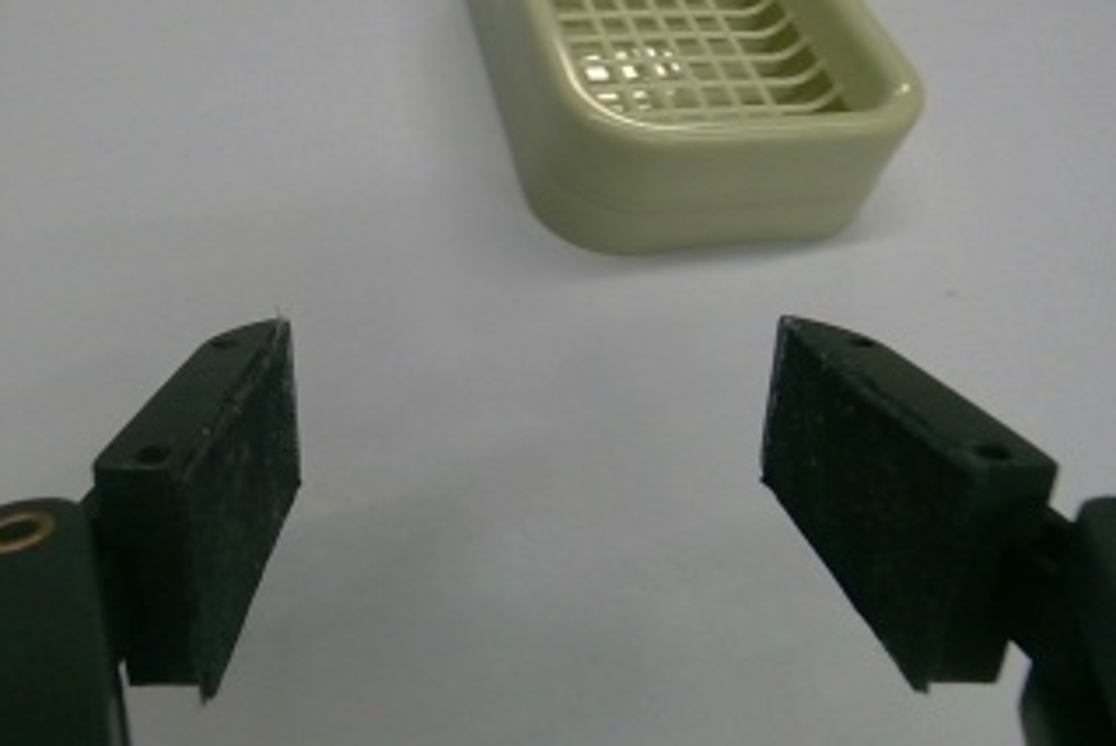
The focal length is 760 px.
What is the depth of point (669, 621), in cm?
12.9
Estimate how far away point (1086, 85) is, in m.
0.226
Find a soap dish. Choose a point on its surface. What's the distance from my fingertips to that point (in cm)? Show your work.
Where the fingertips would meet: at (519, 376), depth ≈ 11.4 cm
Soap dish: at (704, 82), depth ≈ 18.4 cm
Ahead = object depth − fingertip depth = 18.4 − 11.4 = 7.0 cm
Right of the fingertips ≈ 5.1 cm
Down from the fingertips ≈ -6.7 cm
Distance = √(ahead² + right² + down²) = √(7.0² + 5.1² + (-6.7)²) = 10.9 cm
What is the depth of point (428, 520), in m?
0.136
